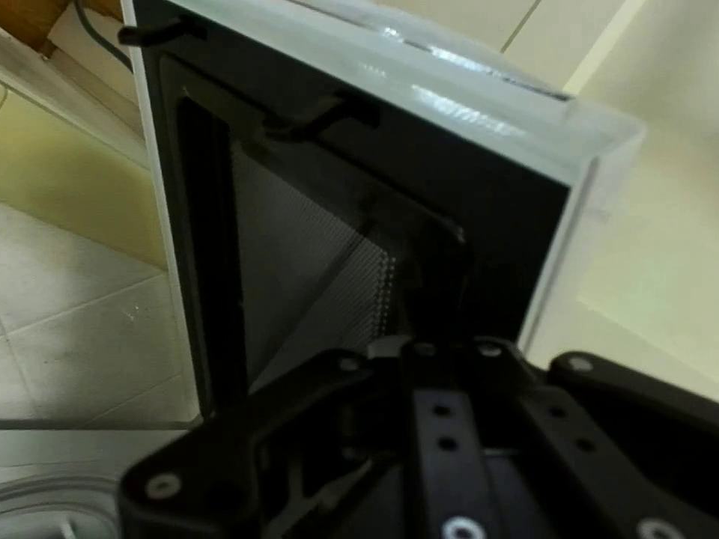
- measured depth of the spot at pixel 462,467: 8.3 centimetres
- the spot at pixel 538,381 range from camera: 11.2 centimetres
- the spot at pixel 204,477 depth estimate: 8.6 centimetres
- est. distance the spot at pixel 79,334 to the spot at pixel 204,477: 32.1 centimetres
